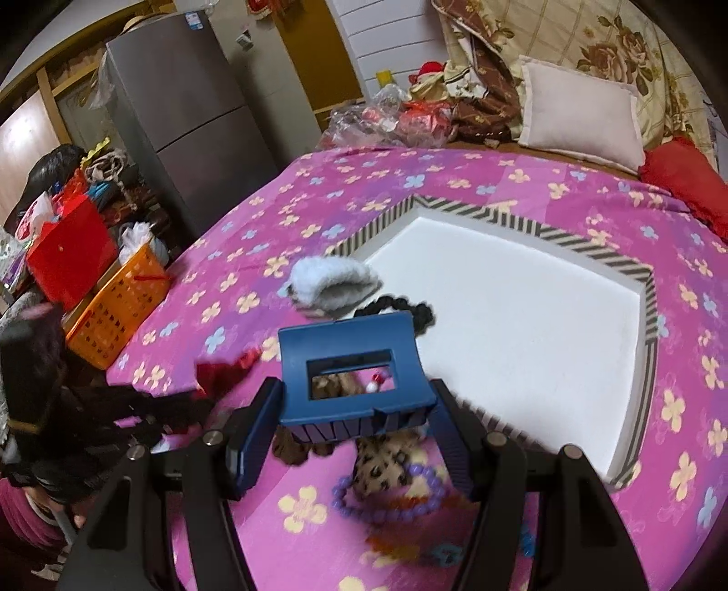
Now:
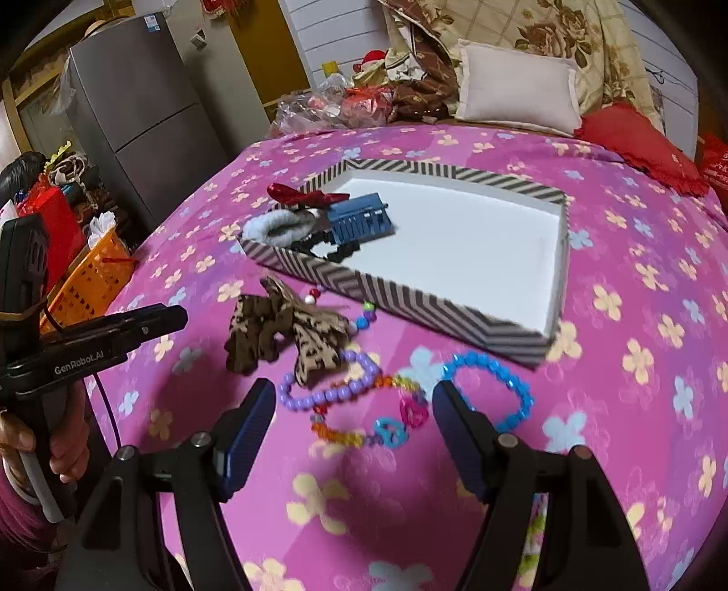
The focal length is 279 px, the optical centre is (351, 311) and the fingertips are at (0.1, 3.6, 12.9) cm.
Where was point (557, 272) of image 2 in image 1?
[637, 381]
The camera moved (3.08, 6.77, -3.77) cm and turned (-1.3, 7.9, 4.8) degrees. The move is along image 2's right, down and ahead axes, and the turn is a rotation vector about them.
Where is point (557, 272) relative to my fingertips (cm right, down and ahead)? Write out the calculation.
In image 1: (637, 381)
Lens distortion: too large to triangulate
Estimated depth ≈ 19.2 cm
Right of the camera ≈ 17.9 cm
Down from the camera ≈ -3.4 cm
From the fingertips = (right, down, depth) - fingertips = (17.9, -3.4, 19.2) - (0.1, 3.6, 12.9) = (17.8, -7.0, 6.3) cm
Would the fingertips close on that exact spot? no
